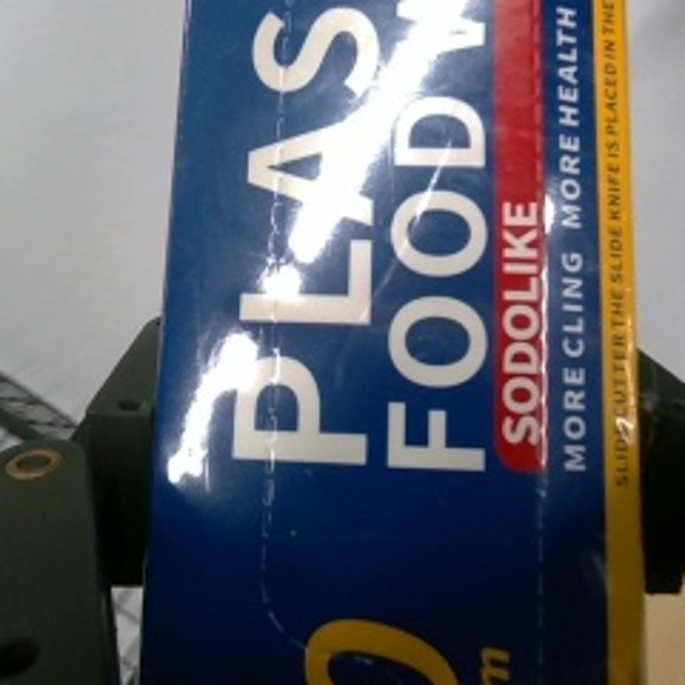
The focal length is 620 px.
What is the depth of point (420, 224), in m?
0.075
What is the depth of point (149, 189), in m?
0.238
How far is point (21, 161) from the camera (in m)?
0.239
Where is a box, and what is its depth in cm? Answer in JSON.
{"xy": [395, 543], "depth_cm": 7.0}
